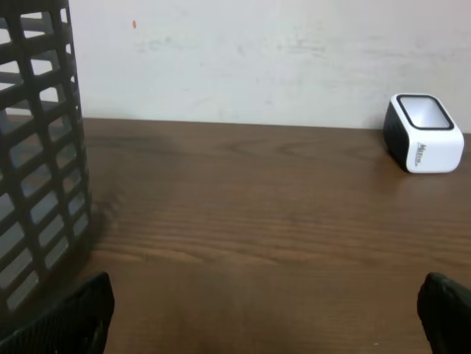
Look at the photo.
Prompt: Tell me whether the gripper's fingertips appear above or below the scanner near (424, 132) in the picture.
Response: below

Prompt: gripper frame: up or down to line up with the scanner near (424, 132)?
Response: down

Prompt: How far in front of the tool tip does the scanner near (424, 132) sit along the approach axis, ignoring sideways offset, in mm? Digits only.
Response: 364

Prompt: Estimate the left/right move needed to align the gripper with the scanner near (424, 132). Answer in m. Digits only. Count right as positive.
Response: 0.225

